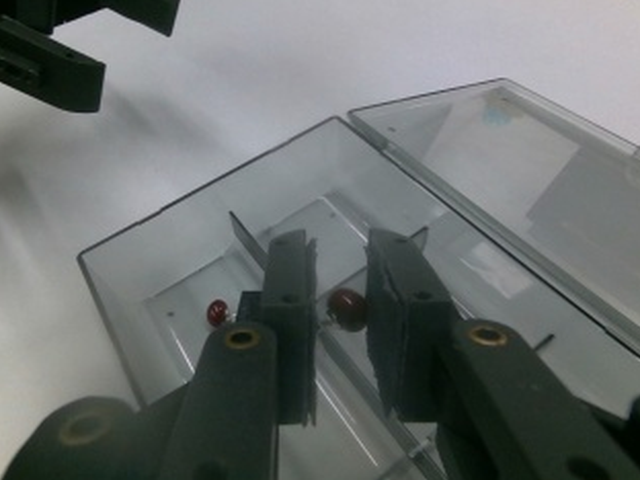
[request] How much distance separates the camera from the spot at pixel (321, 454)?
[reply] Roughly 15.4 centimeters
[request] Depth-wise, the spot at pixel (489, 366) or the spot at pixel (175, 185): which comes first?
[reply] The spot at pixel (489, 366)
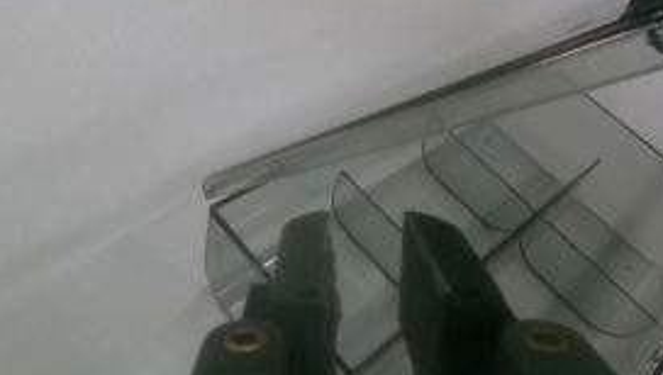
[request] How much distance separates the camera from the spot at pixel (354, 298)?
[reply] Roughly 19.5 centimeters
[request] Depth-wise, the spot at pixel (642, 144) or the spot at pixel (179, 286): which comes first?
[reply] The spot at pixel (179, 286)
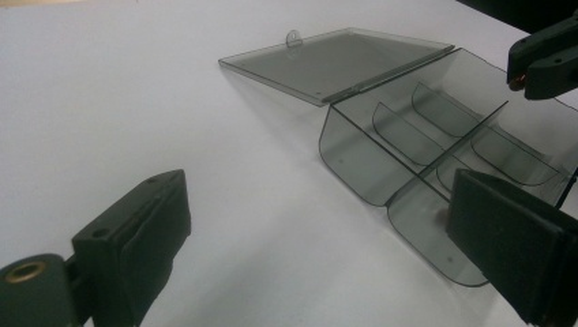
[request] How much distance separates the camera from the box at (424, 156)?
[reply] Roughly 22.4 centimeters
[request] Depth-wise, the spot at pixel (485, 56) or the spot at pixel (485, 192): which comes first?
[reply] The spot at pixel (485, 192)
